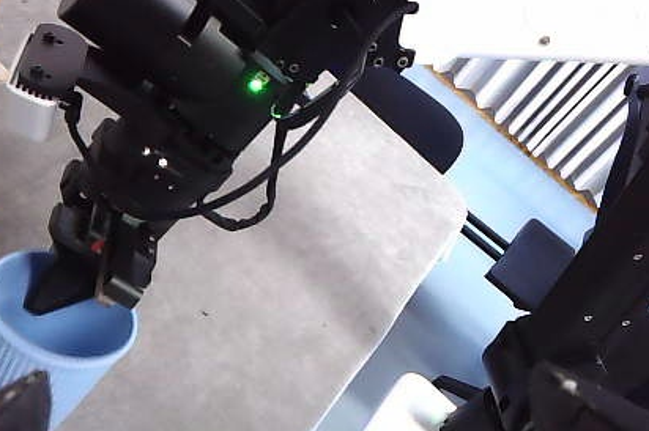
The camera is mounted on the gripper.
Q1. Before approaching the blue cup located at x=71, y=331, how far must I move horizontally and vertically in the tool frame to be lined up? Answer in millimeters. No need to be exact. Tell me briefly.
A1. Shift 125 mm left and 116 mm down.

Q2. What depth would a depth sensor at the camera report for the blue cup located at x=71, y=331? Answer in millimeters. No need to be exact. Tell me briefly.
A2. About 406 mm.

